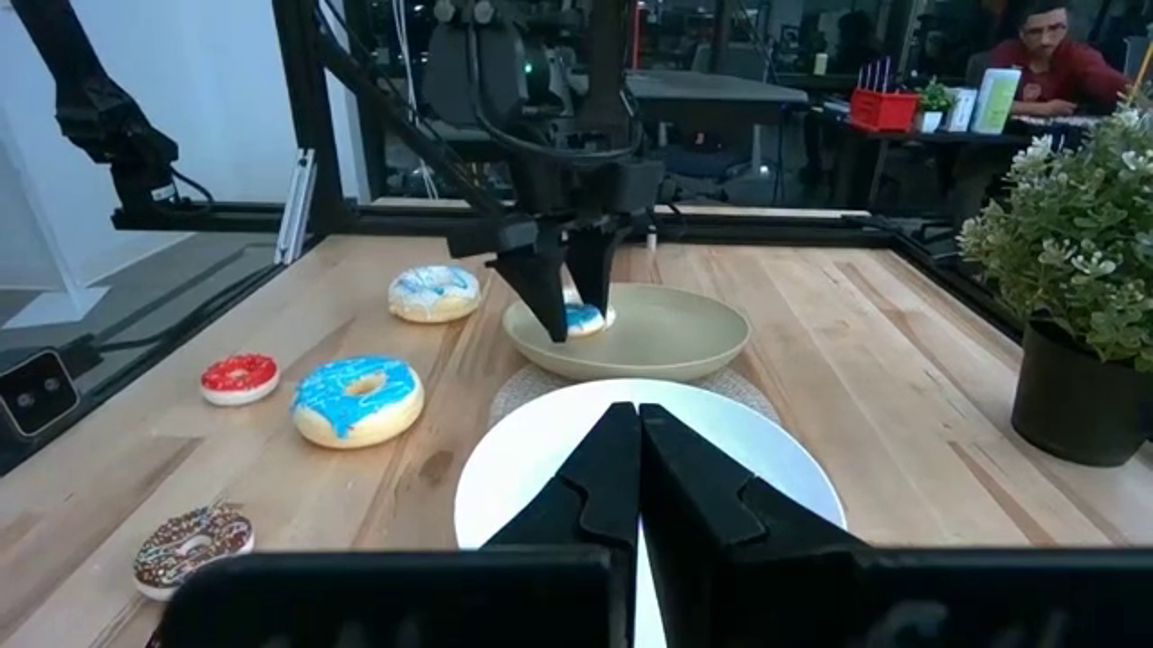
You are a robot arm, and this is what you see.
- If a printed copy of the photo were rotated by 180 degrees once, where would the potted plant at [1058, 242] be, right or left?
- left
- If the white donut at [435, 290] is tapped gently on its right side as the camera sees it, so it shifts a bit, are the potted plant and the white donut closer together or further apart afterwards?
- further apart
